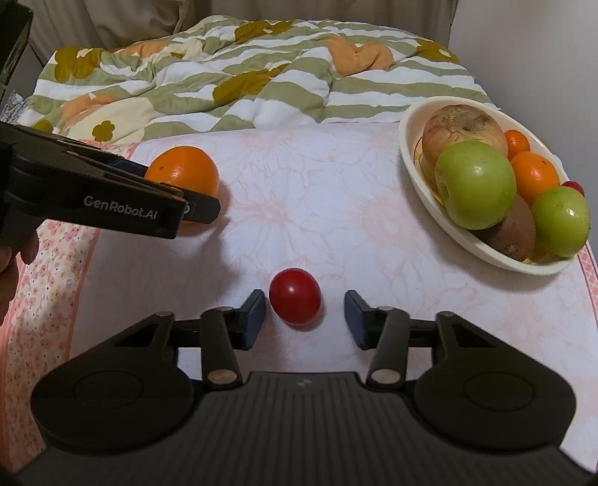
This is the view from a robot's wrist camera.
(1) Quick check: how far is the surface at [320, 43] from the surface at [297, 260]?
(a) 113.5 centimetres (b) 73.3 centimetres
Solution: b
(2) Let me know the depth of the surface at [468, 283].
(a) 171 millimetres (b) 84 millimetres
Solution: a
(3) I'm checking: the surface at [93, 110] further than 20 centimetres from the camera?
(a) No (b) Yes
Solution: b
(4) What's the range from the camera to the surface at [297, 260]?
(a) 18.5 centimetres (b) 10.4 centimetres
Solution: a
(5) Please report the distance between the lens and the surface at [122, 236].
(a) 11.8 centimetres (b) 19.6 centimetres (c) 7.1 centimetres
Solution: b
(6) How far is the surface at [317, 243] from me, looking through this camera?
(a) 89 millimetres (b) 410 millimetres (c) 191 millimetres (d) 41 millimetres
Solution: c
